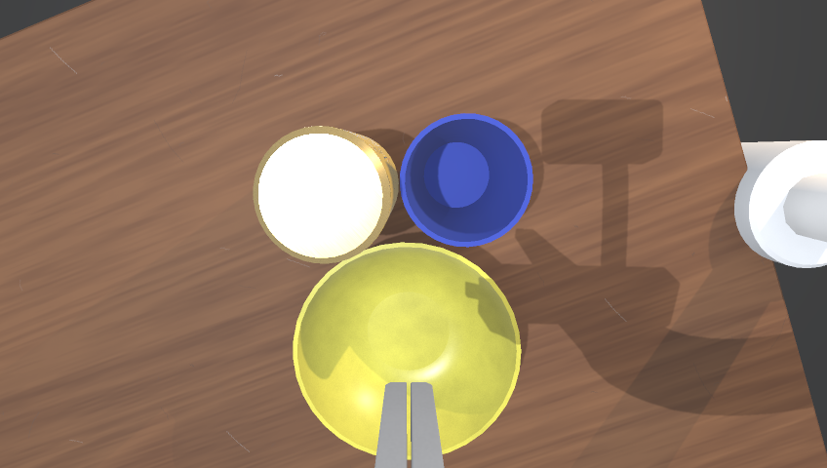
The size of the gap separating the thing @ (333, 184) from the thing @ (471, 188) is 4 mm.
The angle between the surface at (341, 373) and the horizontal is 46 degrees.
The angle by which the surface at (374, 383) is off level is 37 degrees.
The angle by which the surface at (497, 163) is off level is 82 degrees.
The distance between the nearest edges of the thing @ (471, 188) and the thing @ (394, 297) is 13 mm.
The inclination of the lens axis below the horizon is 81 degrees.
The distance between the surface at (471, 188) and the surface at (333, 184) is 135 mm.
